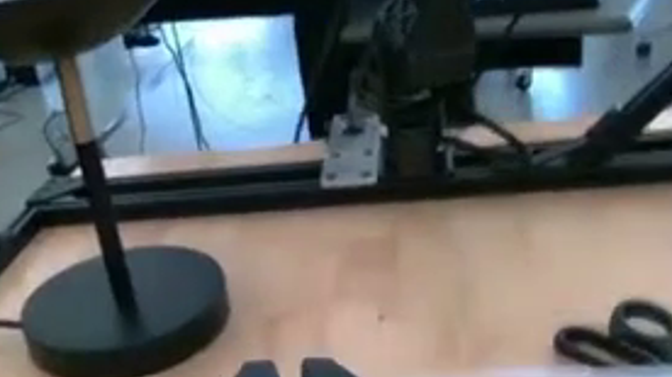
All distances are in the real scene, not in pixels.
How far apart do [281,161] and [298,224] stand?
142 mm

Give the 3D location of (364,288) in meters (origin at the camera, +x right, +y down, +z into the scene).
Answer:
(0.018, 0.074, 0.590)

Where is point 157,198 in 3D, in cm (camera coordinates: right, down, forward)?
(-17.5, 0.9, 75.4)

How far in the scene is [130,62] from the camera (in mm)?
3808

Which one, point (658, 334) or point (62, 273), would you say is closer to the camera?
point (658, 334)

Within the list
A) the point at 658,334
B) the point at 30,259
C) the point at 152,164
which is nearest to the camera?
the point at 658,334

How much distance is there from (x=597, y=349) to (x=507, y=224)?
0.182m

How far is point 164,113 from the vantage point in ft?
11.063

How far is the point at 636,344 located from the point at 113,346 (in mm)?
318

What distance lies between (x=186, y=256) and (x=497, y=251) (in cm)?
23.8

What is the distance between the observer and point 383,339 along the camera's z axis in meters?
0.527

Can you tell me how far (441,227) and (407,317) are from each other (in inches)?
5.28

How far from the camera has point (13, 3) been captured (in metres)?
0.402

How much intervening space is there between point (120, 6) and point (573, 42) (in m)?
0.686

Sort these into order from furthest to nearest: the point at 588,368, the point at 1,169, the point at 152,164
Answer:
the point at 1,169 > the point at 152,164 > the point at 588,368

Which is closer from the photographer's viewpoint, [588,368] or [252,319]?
[588,368]

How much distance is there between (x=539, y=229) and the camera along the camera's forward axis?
2.124ft

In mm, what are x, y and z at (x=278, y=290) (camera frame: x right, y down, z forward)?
(-45, 78, 598)

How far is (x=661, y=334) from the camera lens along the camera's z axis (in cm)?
49.5

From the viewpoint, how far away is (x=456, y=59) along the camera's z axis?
0.658m

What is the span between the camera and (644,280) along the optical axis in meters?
0.562

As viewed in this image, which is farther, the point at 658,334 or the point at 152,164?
the point at 152,164

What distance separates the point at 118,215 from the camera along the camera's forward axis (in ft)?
2.452
